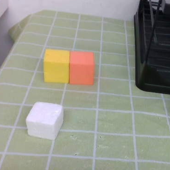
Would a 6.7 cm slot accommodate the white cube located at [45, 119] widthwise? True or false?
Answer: true
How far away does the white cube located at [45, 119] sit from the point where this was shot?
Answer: 33 cm
